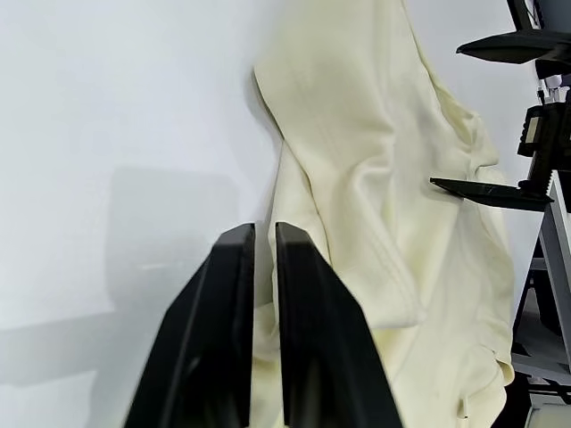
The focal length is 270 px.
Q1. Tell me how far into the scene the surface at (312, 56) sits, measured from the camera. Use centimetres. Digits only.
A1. 13.1

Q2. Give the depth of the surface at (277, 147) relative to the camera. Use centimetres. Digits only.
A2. 13.6

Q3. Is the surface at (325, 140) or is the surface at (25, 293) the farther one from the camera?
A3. surface at (325, 140)

